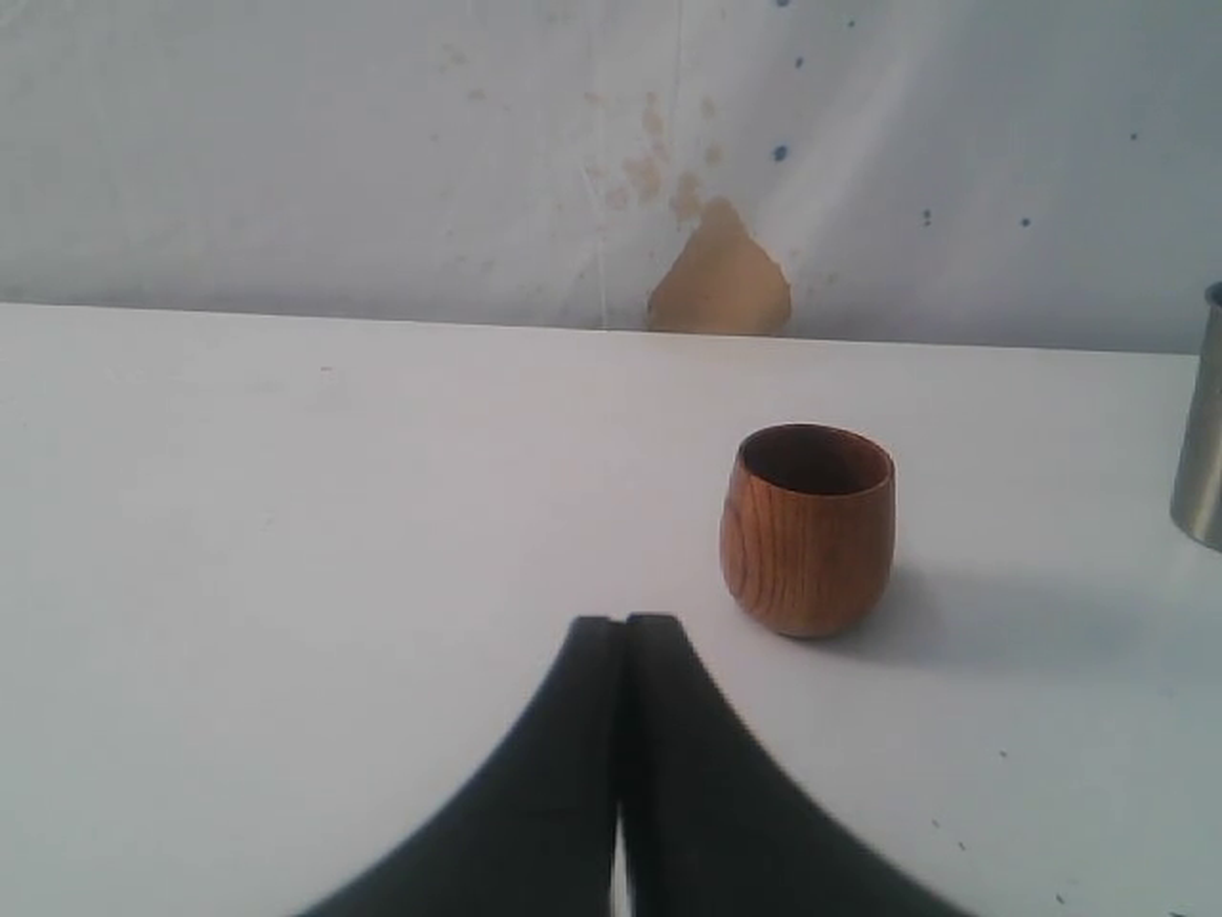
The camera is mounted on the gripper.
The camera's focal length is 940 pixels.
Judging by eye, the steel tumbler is 478 millimetres from the camera.
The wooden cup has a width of 73 millimetres.
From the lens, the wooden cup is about 381 millimetres away.
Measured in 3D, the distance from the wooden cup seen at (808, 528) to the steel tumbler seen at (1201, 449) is 240 millimetres.
